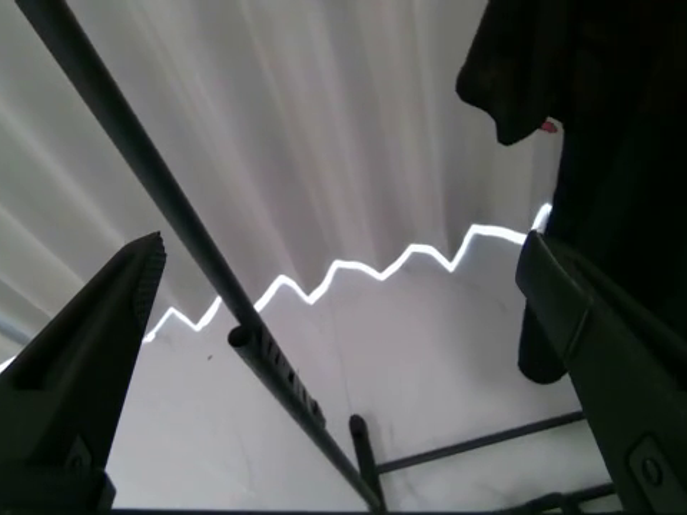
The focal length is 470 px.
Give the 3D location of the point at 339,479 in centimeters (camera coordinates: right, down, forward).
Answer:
(-0.9, 49.2, 101.2)

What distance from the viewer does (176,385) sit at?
3.997ft

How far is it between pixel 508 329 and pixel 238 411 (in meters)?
0.703

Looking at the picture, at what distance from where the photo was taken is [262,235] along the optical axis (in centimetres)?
117.5

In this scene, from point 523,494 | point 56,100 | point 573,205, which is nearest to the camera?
point 573,205

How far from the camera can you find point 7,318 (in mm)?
1177

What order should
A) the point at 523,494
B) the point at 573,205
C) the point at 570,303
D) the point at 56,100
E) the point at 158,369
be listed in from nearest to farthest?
the point at 570,303 → the point at 573,205 → the point at 56,100 → the point at 523,494 → the point at 158,369

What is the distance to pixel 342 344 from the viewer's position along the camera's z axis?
1218mm

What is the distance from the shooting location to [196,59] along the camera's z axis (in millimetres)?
814

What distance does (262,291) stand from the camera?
4.303 ft

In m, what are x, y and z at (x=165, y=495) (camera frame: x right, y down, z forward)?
(-0.420, 0.564, 1.045)

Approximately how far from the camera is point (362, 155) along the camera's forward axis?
1.056 m

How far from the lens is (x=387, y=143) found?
105.0 centimetres

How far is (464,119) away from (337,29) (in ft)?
1.165

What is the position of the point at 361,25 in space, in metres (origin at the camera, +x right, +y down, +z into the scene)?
(0.032, -0.425, 0.848)

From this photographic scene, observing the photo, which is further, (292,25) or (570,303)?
(292,25)

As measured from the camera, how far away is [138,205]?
1010mm

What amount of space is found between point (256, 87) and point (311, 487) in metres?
0.854

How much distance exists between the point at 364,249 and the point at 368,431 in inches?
18.57

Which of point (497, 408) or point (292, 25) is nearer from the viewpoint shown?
point (292, 25)

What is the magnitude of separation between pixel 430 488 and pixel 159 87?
38.15 inches

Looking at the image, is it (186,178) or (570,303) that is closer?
(570,303)

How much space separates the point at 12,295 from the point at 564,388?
1.361 m
